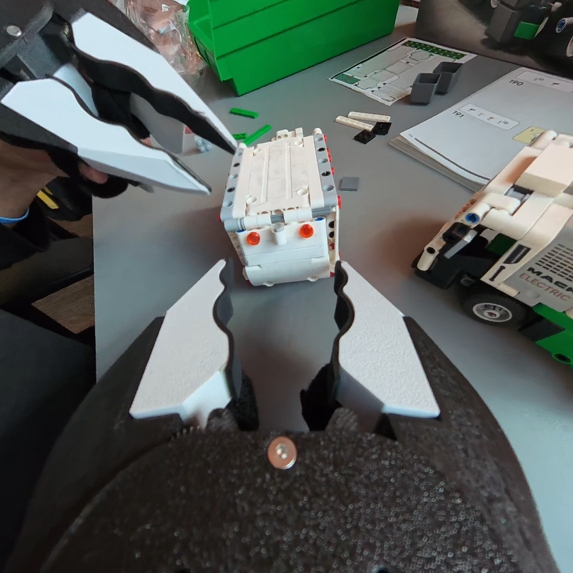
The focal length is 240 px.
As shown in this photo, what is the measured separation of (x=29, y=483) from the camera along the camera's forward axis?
0.155m

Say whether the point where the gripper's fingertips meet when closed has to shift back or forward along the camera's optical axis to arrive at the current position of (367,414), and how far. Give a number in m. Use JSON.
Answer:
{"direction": "back", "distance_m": 0.087}

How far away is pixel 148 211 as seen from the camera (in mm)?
266

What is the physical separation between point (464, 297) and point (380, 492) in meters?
0.161

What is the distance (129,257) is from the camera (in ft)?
0.775

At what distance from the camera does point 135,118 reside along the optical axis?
0.166m

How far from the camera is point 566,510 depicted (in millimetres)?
109

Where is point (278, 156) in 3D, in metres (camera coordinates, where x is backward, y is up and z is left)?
(-0.174, 0.094, 0.005)

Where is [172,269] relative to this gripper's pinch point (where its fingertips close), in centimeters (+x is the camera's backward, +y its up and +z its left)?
(-6.7, 0.0, 10.4)

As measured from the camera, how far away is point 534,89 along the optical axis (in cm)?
24.6

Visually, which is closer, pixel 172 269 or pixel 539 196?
pixel 539 196

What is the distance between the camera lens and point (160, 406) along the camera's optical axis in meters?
0.062

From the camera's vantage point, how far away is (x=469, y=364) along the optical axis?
14.4 cm

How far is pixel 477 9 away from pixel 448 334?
40.0cm

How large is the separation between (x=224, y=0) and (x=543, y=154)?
1.195 feet

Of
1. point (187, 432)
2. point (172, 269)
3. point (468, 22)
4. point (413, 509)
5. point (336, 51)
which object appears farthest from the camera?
point (336, 51)

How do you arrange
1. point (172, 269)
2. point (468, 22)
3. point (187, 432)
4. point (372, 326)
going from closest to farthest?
1. point (187, 432)
2. point (372, 326)
3. point (172, 269)
4. point (468, 22)

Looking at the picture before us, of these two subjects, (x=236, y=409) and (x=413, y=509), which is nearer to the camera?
(x=413, y=509)

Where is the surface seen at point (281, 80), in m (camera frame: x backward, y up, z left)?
(-0.366, 0.314, 0.008)

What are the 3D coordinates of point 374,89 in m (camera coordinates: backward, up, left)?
(-0.306, 0.250, -0.113)

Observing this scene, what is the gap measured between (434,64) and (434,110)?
107 mm

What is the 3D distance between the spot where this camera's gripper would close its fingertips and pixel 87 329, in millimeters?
348

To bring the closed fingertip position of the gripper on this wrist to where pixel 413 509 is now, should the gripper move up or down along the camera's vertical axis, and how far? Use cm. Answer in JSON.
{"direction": "down", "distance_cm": 5.4}

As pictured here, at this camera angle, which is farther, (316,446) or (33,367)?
(33,367)

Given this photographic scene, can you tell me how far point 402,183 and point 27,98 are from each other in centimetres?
25.8

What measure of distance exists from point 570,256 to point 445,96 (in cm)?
28.0

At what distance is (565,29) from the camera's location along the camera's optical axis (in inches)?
9.39
